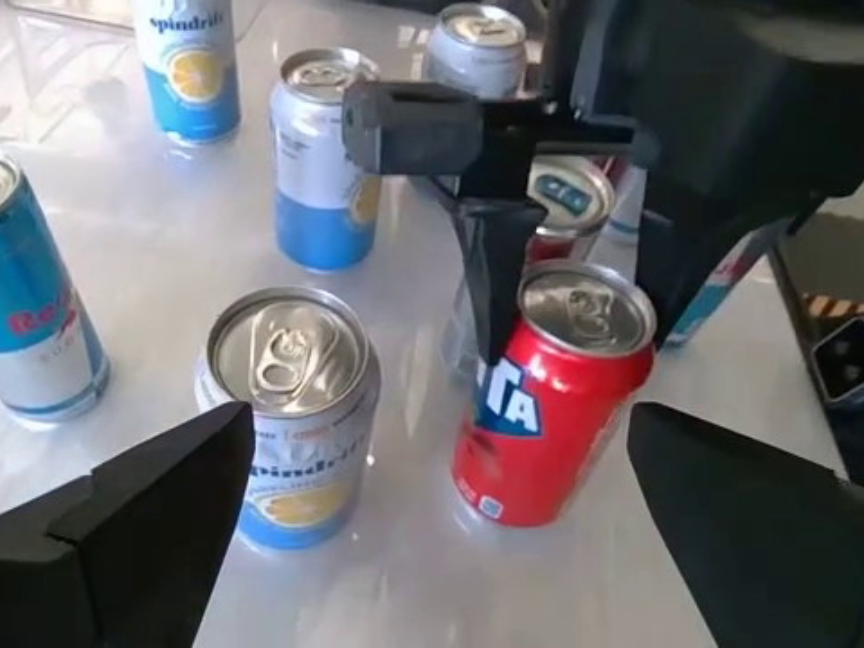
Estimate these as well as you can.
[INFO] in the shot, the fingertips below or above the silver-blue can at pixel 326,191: below
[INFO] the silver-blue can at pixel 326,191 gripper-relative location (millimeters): 51 to the left, 16 up and 239 forward
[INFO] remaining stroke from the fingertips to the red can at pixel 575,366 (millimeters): 95
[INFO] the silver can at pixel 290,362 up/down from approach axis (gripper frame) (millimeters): 23 down
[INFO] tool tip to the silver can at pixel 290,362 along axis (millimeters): 87
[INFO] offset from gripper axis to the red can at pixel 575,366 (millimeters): 53 to the right and 28 down
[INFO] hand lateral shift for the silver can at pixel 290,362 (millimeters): 47 to the left
